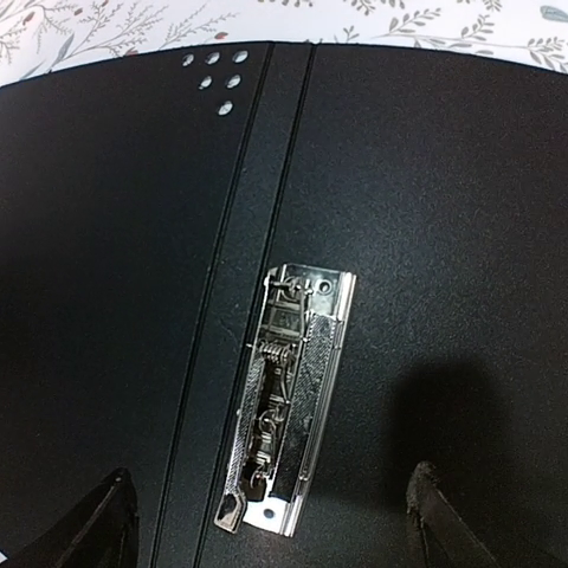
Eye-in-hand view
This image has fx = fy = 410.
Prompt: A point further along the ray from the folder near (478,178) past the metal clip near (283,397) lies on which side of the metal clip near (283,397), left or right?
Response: left

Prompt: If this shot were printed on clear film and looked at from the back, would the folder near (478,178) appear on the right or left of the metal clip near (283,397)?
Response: left

